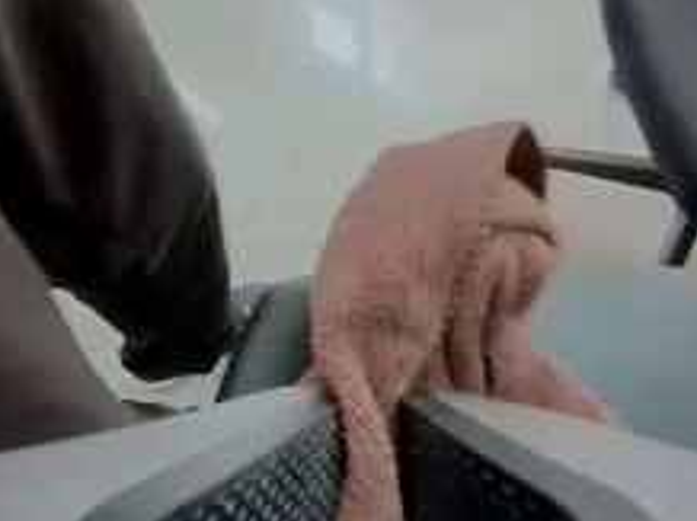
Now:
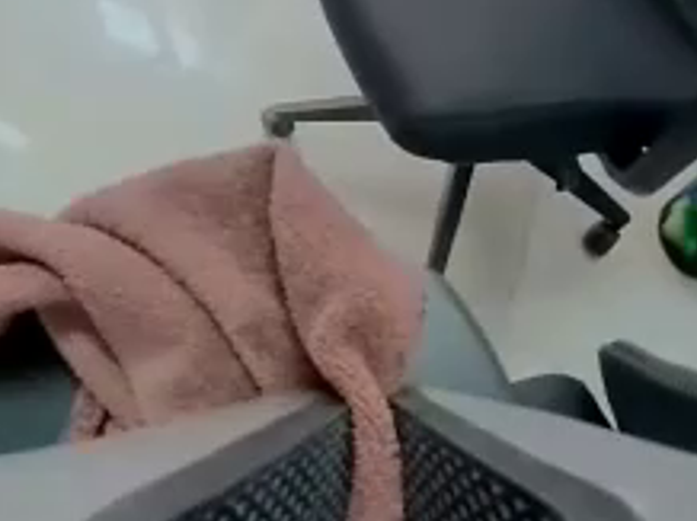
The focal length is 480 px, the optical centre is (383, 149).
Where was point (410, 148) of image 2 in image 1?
[693, 212]
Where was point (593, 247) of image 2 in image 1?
out of view
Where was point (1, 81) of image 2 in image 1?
[251, 63]
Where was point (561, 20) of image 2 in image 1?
out of view
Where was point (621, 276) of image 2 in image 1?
out of view
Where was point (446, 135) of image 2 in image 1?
out of view
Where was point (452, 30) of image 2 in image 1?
out of view
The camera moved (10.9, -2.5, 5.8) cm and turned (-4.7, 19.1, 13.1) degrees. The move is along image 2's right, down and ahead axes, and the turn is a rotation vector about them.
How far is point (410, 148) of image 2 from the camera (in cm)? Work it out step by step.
Match in image 1: (693, 212)
Lens distortion: too large to triangulate
Depth by eye: about 37.1 cm
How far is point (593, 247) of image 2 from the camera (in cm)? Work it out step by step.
Match in image 1: out of view, so can't triangulate
Depth by eye: about 86.8 cm
